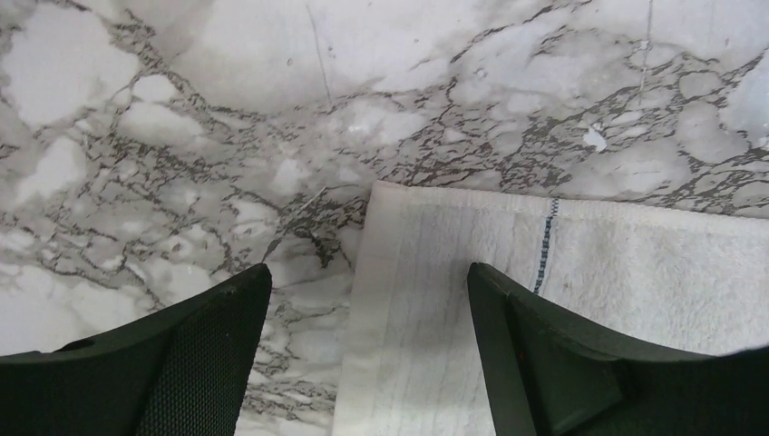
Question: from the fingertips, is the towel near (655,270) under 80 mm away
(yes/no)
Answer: No

